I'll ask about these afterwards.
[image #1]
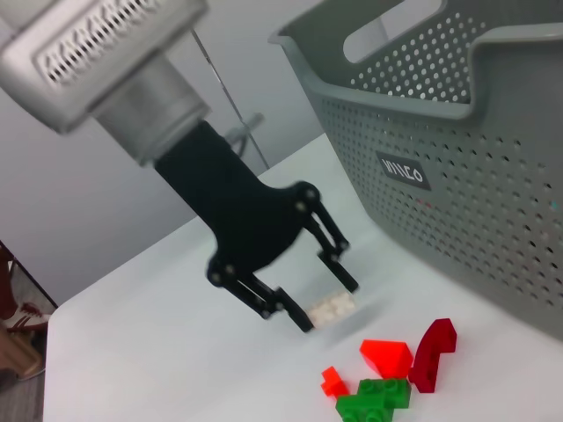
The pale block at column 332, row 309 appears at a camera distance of 0.410 m.
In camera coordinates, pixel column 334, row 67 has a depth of 0.487 m.
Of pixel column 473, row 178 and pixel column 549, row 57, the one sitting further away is pixel column 473, row 178.
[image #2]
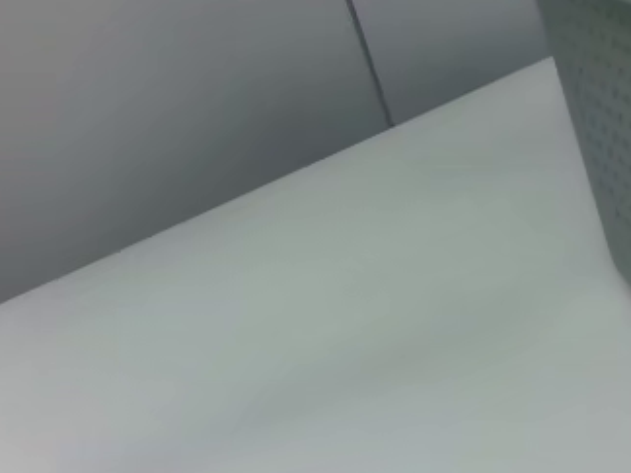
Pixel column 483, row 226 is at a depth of 0.603 m.
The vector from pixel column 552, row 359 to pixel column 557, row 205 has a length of 0.133 m.
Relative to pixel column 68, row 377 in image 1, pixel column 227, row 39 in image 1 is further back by 0.211 m.
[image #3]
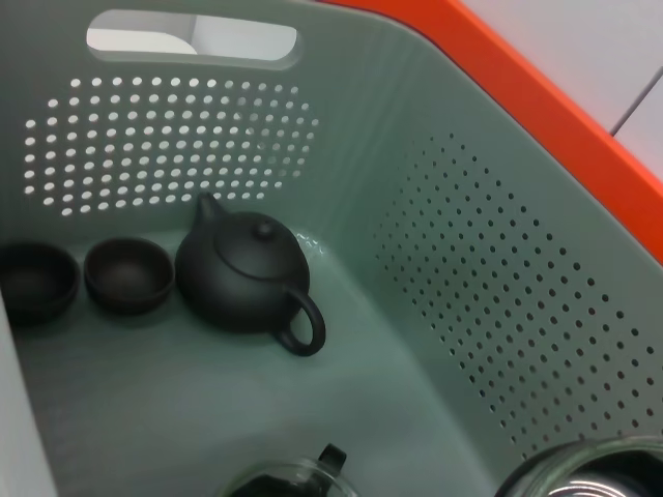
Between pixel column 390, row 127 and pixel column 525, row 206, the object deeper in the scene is pixel column 390, row 127.
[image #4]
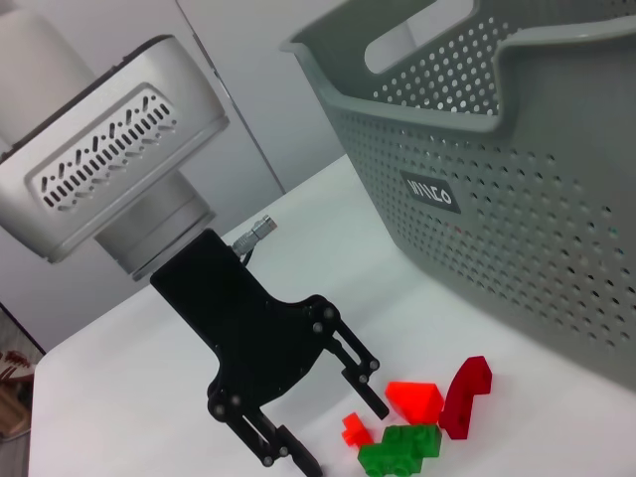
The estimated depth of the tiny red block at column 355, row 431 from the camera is 0.357 m.
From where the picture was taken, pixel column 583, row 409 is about 0.313 m away.
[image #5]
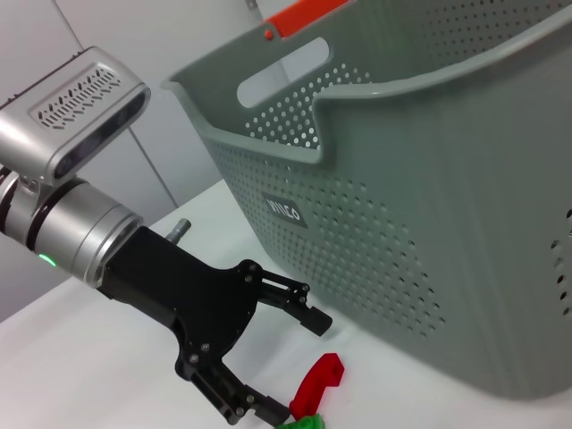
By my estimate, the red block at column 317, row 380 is 0.365 m from the camera.
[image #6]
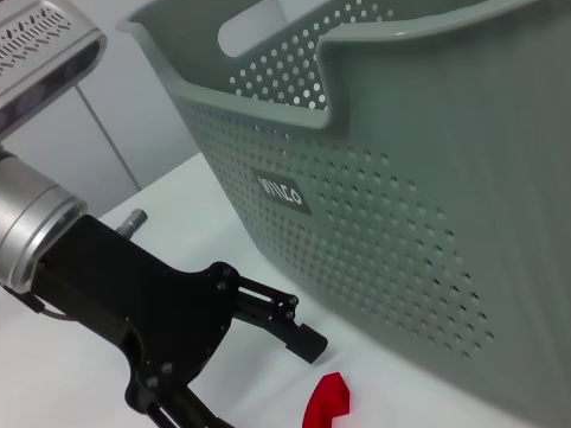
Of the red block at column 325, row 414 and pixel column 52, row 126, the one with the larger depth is pixel column 52, row 126.
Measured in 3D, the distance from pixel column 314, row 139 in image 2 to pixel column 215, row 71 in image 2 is 0.086 m.
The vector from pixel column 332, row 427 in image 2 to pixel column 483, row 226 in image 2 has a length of 0.157 m.
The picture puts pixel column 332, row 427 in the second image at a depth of 0.498 m.
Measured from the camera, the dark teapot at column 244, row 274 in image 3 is 0.350 m away.
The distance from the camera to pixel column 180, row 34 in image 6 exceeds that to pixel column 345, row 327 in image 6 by 0.069 m.
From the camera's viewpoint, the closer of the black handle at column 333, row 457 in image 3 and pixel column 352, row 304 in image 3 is the black handle at column 333, row 457 in image 3.
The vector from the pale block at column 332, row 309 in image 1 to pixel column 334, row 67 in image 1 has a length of 0.221 m.
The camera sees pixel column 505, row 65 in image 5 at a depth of 0.189 m.
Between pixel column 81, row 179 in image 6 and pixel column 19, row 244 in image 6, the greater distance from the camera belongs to pixel column 81, row 179 in image 6.
